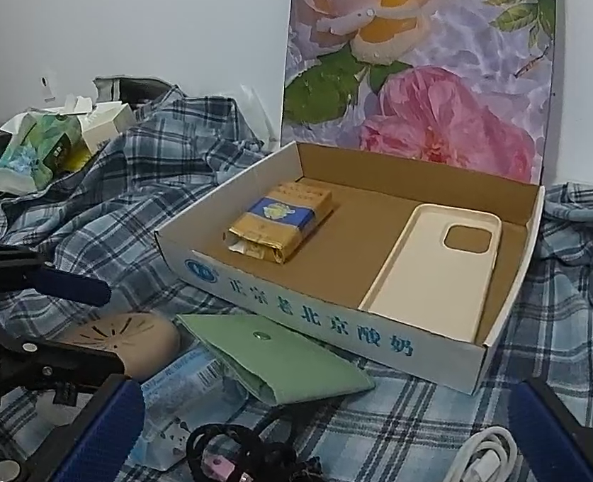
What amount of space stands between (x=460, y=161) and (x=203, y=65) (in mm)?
458

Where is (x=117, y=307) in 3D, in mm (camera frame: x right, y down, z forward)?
(-132, 48, 298)

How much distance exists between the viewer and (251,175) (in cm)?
38.4

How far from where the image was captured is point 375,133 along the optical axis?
43.2 centimetres

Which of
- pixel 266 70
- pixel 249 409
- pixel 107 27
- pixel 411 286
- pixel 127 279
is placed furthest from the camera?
pixel 107 27

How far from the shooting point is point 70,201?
1.422 feet

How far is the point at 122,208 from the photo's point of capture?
16.54 inches

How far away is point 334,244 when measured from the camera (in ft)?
1.102

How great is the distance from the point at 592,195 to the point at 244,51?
0.498m

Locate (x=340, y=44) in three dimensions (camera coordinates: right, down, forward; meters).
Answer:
(0.045, -0.212, 0.434)

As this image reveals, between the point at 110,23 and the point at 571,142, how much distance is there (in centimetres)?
82.0

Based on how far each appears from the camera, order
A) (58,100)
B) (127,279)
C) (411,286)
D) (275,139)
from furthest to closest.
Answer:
(58,100)
(275,139)
(127,279)
(411,286)

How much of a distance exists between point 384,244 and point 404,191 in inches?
2.93

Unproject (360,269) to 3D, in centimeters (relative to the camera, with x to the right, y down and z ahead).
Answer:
(4.5, 2.0, 30.7)

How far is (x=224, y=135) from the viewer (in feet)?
1.721

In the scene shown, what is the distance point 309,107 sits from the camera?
475mm

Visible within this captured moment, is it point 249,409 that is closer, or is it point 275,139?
point 249,409

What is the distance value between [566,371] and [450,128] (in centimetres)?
25.2

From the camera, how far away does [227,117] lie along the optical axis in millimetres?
538

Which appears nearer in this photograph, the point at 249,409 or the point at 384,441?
the point at 384,441

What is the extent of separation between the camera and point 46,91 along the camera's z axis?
39.31 inches

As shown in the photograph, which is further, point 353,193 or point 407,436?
point 353,193

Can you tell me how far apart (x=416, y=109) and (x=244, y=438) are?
13.24 inches
